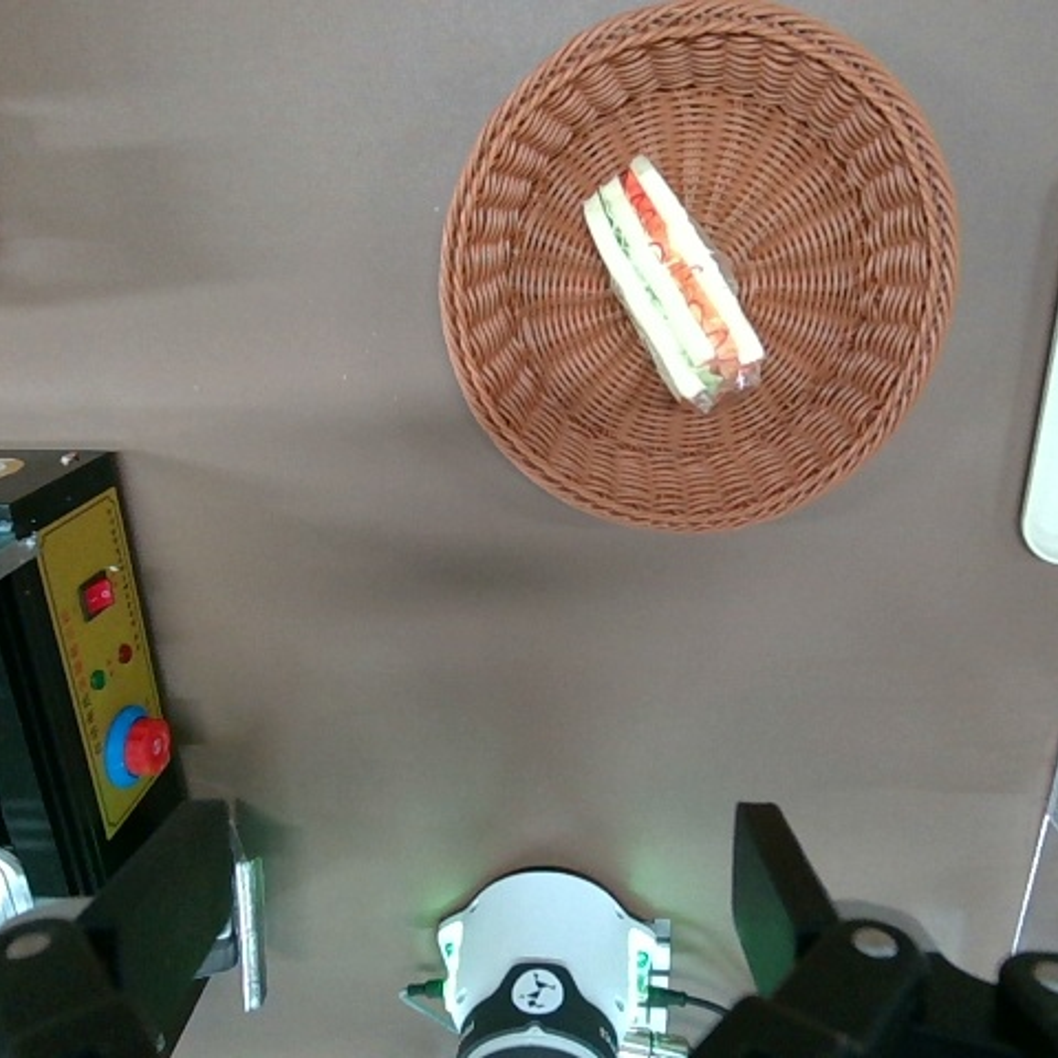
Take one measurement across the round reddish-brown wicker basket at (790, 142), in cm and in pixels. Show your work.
True size: about 28.8 cm
Edge pixels: (441, 265), (955, 265)
Size in pixels = 955 - 441 = 514 px
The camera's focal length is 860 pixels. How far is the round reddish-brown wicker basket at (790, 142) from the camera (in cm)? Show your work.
Distance from the camera = focal length * true size / size in pixels = 860 * 28.8 / 514 = 48.2 cm
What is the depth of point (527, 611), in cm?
63.3
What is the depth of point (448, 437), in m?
0.587
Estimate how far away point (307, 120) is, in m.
0.517
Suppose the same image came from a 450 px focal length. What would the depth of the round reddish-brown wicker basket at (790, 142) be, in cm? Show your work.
Distance from the camera = focal length * true size / size in pixels = 450 * 28.8 / 514 = 25.2 cm
